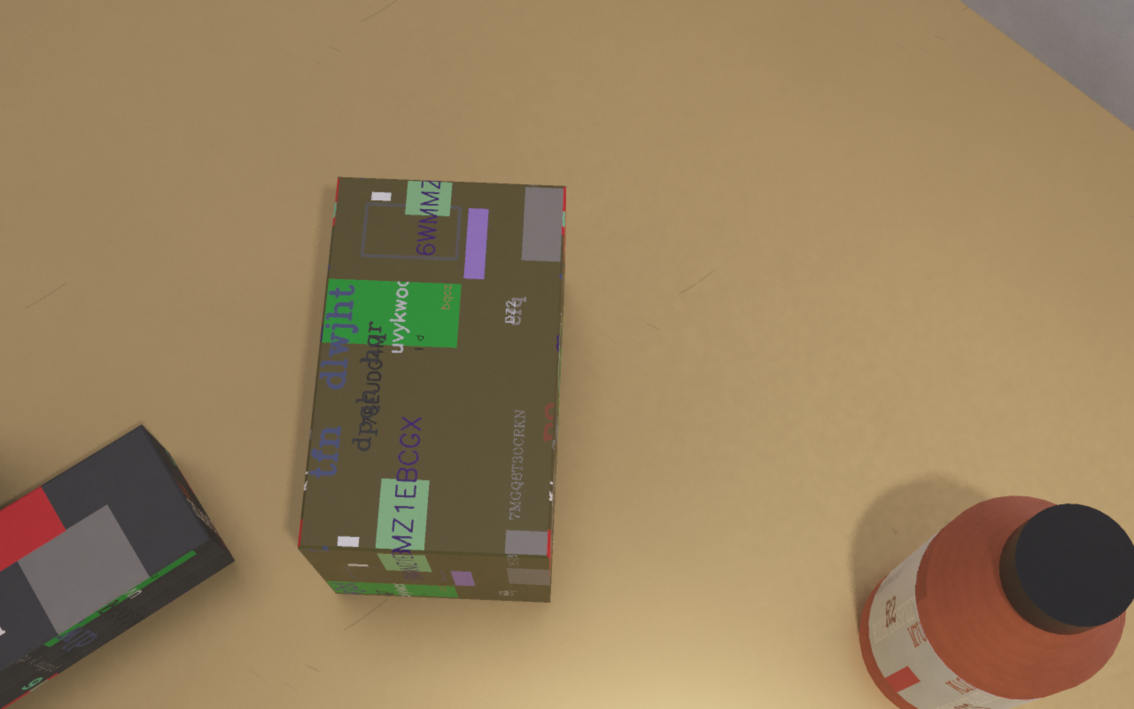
in the picture how much farther away the spot at pixel (1069,701) is than the spot at pixel (537,550)
a. 251 mm b. 518 mm c. 59 mm d. 122 mm
c
Given 210 mm, is the box at (438,391) nearer the camera than that?
a. No b. Yes
a
How much is the distance from the spot at pixel (543,579) to the box at (438,391)?
a. 66 mm b. 24 mm c. 47 mm d. 33 mm
a
Seen from the camera, which is farther off, the spot at pixel (1093,529) or the spot at pixel (423,508)?
a. the spot at pixel (1093,529) b. the spot at pixel (423,508)
b
